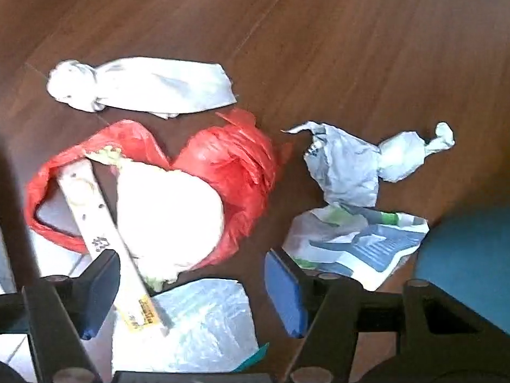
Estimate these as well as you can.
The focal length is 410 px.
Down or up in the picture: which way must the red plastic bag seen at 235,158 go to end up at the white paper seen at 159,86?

up

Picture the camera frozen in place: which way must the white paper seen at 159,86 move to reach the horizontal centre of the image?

right

